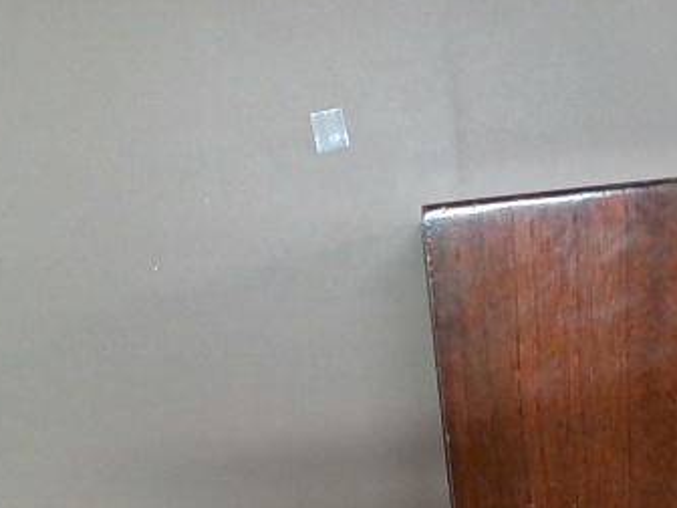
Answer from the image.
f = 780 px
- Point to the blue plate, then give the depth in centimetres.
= not in frame
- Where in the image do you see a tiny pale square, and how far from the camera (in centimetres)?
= (331,130), 59 cm
